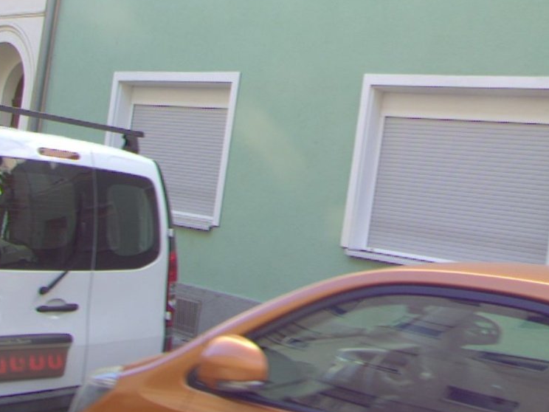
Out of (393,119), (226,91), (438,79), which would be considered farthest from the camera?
(226,91)

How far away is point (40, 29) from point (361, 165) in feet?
19.2

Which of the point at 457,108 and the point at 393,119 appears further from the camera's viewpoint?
the point at 393,119

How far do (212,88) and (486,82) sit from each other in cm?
358

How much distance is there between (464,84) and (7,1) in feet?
25.3

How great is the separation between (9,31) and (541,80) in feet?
27.0

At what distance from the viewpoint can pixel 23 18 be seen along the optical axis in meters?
11.1

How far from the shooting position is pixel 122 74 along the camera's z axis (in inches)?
375

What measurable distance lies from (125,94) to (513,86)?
5370mm

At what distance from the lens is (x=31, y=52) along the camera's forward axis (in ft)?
35.7

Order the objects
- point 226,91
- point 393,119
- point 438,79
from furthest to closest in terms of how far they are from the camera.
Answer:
point 226,91
point 393,119
point 438,79

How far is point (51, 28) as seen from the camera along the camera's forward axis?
10.7 meters

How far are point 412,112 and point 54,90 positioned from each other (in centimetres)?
560

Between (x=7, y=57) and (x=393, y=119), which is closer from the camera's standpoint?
(x=393, y=119)

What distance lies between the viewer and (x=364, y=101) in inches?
273

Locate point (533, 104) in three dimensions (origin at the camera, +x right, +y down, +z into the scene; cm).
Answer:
(221, -84, 594)

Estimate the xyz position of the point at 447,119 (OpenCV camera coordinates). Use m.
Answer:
(1.58, -0.77, 6.50)

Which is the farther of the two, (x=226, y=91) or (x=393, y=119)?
(x=226, y=91)

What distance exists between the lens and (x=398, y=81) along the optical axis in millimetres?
6707

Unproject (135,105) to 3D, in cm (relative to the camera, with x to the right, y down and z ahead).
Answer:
(-164, -119, 965)

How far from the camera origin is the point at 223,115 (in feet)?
28.2

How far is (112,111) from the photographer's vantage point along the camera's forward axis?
963 cm

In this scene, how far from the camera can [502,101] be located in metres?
6.15
